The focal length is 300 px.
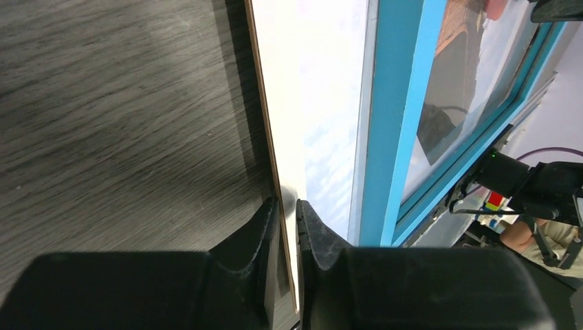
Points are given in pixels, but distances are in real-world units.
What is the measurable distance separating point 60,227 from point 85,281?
3.21 inches

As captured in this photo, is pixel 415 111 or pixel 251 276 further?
pixel 415 111

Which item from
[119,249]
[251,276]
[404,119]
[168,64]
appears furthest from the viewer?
[404,119]

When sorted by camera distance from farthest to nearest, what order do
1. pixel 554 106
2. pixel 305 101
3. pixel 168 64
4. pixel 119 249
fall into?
pixel 554 106 → pixel 305 101 → pixel 119 249 → pixel 168 64

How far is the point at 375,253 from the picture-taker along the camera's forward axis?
34 mm

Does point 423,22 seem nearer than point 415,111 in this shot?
Yes

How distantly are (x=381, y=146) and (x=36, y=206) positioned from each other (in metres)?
0.163

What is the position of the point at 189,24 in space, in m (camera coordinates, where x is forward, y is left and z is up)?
(0.089, 0.031, 0.043)

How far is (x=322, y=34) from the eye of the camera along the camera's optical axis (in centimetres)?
12.2

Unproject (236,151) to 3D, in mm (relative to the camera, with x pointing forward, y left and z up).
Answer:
(129, 23, 7)

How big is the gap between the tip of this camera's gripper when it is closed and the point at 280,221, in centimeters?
2.4

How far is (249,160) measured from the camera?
13.6cm

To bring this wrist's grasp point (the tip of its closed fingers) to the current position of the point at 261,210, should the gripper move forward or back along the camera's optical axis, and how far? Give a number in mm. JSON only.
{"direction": "back", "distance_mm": 28}

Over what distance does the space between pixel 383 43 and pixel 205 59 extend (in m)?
0.089

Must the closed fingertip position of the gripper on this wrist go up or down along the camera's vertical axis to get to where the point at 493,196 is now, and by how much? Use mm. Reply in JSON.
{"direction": "down", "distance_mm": 50}

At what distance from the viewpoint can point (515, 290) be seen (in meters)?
0.032

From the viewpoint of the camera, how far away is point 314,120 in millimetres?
146

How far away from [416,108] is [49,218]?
0.549 feet

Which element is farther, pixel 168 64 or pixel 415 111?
pixel 415 111

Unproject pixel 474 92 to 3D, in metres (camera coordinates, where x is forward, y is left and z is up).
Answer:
(0.292, -0.181, 0.074)

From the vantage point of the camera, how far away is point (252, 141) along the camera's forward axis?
13.2 cm

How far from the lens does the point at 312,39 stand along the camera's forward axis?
120mm

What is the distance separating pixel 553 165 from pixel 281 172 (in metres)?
0.496

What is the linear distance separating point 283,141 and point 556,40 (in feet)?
1.412

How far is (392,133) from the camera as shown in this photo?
0.169 m

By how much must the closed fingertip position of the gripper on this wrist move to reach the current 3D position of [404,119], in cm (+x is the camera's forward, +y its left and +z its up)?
(1.0, -6.4, 4.4)

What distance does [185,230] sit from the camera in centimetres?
13.2
